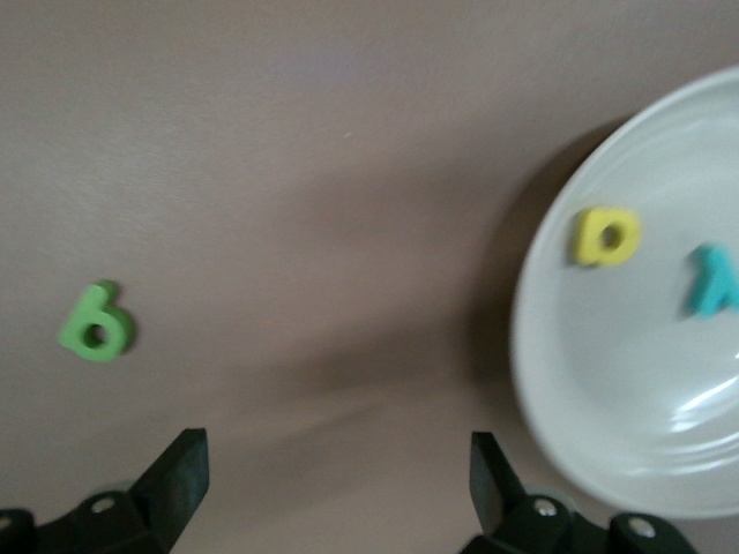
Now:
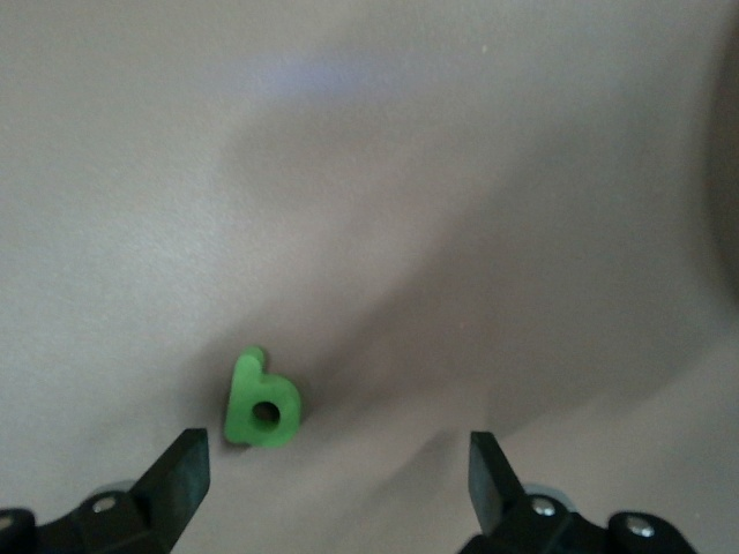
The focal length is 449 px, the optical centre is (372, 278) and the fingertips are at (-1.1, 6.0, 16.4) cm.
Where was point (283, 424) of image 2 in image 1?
[108, 346]
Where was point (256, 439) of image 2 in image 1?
[80, 350]
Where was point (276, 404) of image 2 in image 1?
[108, 330]
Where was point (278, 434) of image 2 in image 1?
[101, 353]
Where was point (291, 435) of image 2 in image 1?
[110, 357]
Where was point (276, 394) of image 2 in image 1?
[112, 323]
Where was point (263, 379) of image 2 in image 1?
[105, 308]
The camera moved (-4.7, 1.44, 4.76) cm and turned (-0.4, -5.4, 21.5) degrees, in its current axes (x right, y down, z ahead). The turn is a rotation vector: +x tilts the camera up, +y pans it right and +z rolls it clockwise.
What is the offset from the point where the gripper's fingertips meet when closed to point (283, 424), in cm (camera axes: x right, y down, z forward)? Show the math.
Match in image 1: (108, 346)
Lens distortion: small
Without the rotation = (108, 346) rotated by (0.4, 5.4, -21.5) degrees = (201, 420)
Shift in x = 201 - 283 = -82 px
Pixels from centre = 201 - 372 = -171 px
Depth = (focal length * move right - pixels from centre * move ahead) / shift = (449 * (-4.7) - (-171) * 4.76) / (-82) = (-2110.3 - (-813.96)) / (-82) = -1296.34 / (-82) = 15.8 cm
Right of the camera = (x - centre x) * depth / focal length = (283 - 372) * 15.8 / 449 = -3.1 cm
Down from the camera = (y - centre y) * depth / focal length = (424 - 278) * 15.8 / 449 = 5.1 cm
From the fingertips = (right, down, depth) - fingertips = (-3.1, 5.1, 15.8) - (-1.1, 6.0, 16.4) = (-2.0, -0.9, -0.6) cm
Between the fingers? maybe
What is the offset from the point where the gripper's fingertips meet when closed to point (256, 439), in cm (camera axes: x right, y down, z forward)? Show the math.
Match in image 1: (80, 350)
Lens distortion: small
Without the rotation = (80, 350) rotated by (0.4, 5.4, -21.5) degrees = (179, 432)
Shift in x = 179 - 256 = -77 px
Pixels from centre = 179 - 372 = -193 px
Depth = (focal length * move right - pixels from centre * move ahead) / shift = (449 * (-4.7) - (-193) * 4.76) / (-77) = (-2110.3 - (-918.68)) / (-77) = -1191.62 / (-77) = 15.5 cm
Right of the camera = (x - centre x) * depth / focal length = (256 - 372) * 15.5 / 449 = -4.0 cm
Down from the camera = (y - centre y) * depth / focal length = (439 - 278) * 15.5 / 449 = 5.6 cm
From the fingertips = (right, down, depth) - fingertips = (-4.0, 5.6, 15.5) - (-1.1, 6.0, 16.4) = (-2.9, -0.4, -0.9) cm
Between the fingers? maybe
